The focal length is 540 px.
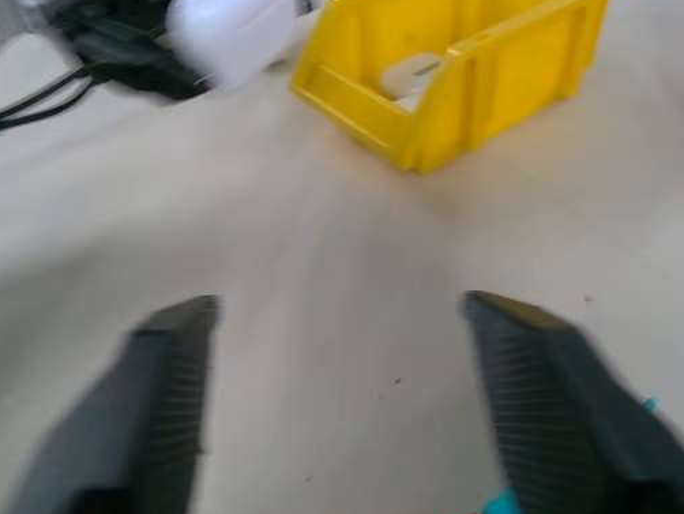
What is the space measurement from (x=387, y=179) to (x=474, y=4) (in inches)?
7.04

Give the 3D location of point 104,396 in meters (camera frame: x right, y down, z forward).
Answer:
(-0.030, 0.018, 0.066)

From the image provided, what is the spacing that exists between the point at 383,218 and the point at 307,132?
105mm

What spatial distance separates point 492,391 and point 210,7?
14.9cm

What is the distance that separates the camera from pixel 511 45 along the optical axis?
298 mm

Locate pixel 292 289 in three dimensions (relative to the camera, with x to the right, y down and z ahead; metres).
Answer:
(-0.025, 0.016, 0.268)

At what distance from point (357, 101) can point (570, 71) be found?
0.458 ft

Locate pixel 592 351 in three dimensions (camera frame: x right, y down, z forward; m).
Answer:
(0.034, 0.013, 0.075)

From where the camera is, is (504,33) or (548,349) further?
(504,33)

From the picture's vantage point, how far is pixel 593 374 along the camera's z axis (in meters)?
0.07

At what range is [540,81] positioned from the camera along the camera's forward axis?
335mm

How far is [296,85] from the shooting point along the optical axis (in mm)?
349

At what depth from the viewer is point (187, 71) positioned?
186mm

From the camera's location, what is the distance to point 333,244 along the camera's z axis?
0.950 feet

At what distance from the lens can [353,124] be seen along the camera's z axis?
0.32 metres

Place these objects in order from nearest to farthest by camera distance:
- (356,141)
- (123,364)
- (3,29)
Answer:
1. (123,364)
2. (3,29)
3. (356,141)

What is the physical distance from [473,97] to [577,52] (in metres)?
0.09

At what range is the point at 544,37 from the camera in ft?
1.02

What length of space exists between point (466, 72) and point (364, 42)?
0.353 feet

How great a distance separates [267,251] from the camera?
28.9cm

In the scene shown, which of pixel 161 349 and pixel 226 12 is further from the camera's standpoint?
pixel 226 12

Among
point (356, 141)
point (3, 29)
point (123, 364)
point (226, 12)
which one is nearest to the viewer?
point (123, 364)
